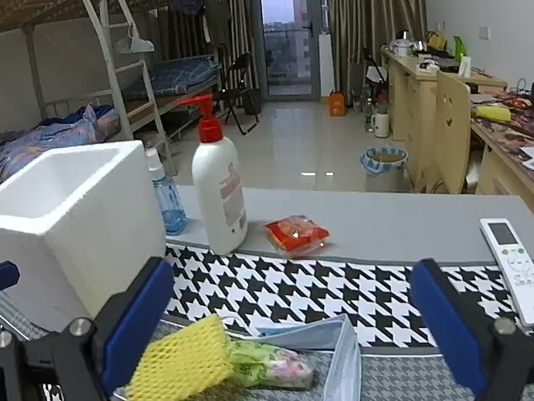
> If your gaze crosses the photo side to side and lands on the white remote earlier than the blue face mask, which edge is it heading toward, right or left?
left
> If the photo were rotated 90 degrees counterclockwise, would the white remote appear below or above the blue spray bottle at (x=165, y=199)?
above
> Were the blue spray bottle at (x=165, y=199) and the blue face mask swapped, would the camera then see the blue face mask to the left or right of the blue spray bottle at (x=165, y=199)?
left
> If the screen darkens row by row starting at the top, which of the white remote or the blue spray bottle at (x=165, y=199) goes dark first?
the blue spray bottle
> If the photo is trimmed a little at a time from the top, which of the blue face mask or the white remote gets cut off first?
the white remote
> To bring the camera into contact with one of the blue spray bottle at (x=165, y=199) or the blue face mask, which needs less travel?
the blue face mask
